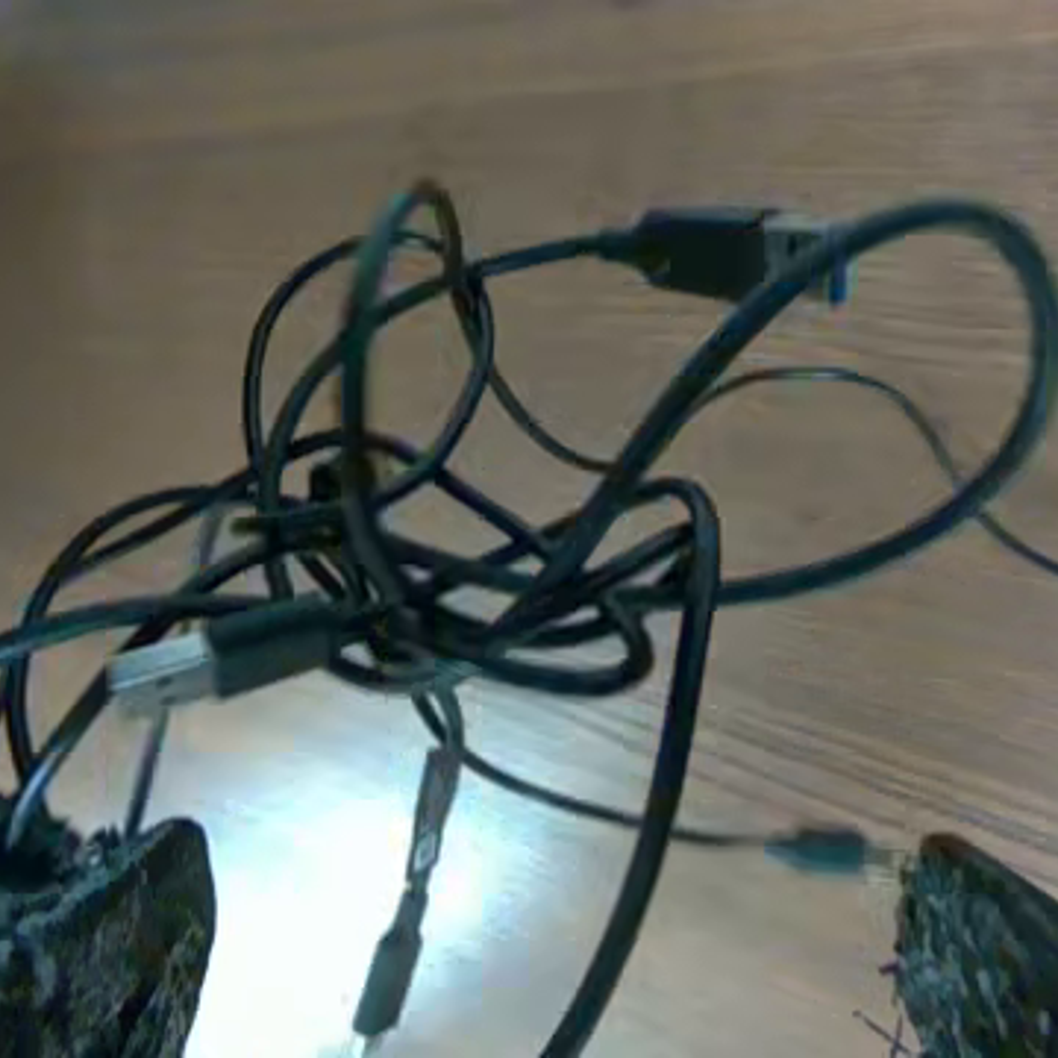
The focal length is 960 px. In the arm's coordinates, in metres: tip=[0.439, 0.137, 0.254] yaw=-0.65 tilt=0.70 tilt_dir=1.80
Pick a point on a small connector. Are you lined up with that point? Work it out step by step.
Small connector: pixel (265, 645)
Going straight down, the gripper lands at: (998, 633)
Gap right in the picture ≈ -0.066 m
Gap up in the picture ≈ 0.016 m
Picture right, in the arm's axes = (cos(yaw), sin(yaw)) = (cos(-0.65), sin(-0.65)) = (0.796, -0.605)
Picture up, in the arm's axes = (-sin(yaw), cos(yaw)) = (0.605, 0.796)
Move = gap right × picture right + gap up × picture up = -0.066 × (0.796, -0.605) + 0.016 × (0.605, 0.796) = (-0.043, 0.053) m
Goal = tip + move = (0.439, 0.137) + (-0.043, 0.053) = (0.396, 0.190) m
Length of the move = √((-0.043)² + 0.053²) = 0.068 m
Lined up (within 0.02 m)? 0.068 ≥ 0.02, so no
